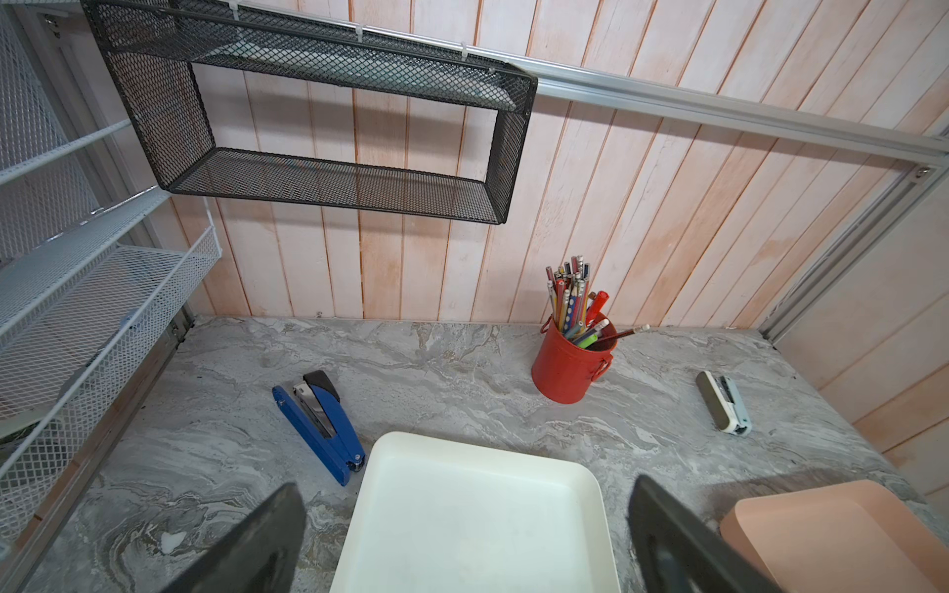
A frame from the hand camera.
How far would my fingertips travel in a straight line to get to the blue stapler near column 319, row 423 in centimeters? Reply in plain English.
=> Approximately 37.0 cm.
